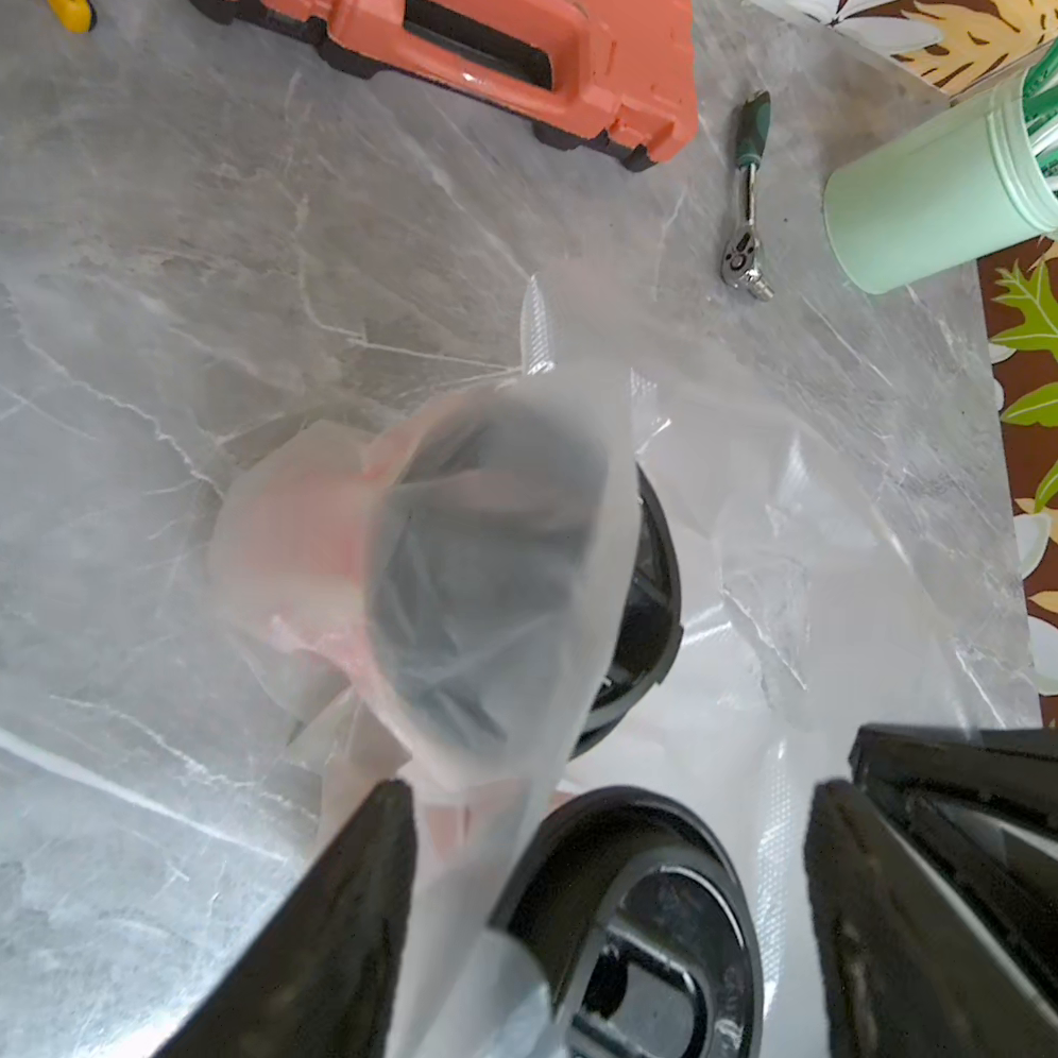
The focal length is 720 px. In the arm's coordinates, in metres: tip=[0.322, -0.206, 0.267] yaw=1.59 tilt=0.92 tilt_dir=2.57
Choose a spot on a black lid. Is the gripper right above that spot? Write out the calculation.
Black lid: pixel (632, 938)
Where the gripper would land: (245, 692)
Error right in the picture ≈ 0.057 m
Error up in the picture ≈ -0.044 m
Picture right, in the arm's axes = (cos(yaw), sin(yaw)) = (cos(1.59), sin(1.59)) = (-0.019, 1.000)
Picture up, in the arm's axes = (-sin(yaw), cos(yaw)) = (-1.000, -0.019)
Move = error right × picture right + error up × picture up = 0.057 × (-0.019, 1.000) + (-0.044) × (-1.000, -0.019) = (0.043, 0.058) m
Goal = tip + move = (0.322, -0.206) + (0.043, 0.058) = (0.365, -0.148) m
Distance to move = √(0.043² + 0.058²) = 0.072 m
Lined up (within 0.02 m)? 0.072 ≥ 0.02, so no
